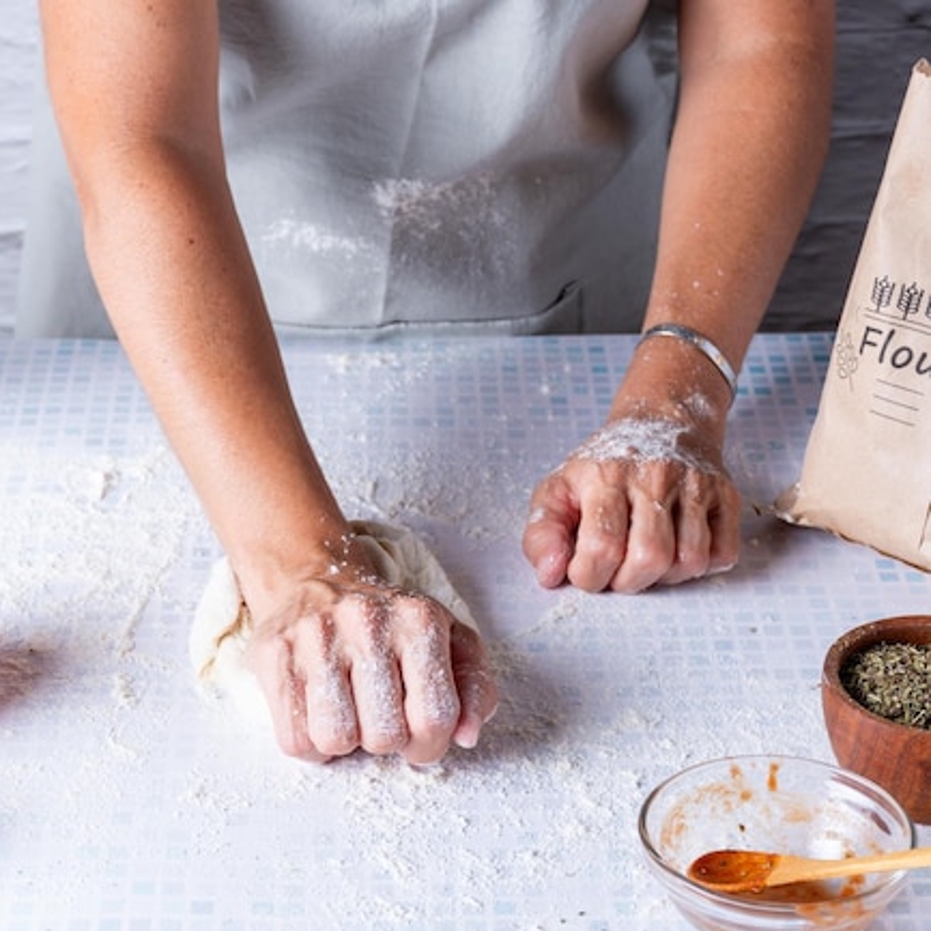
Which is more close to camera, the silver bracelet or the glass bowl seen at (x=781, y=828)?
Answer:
the glass bowl
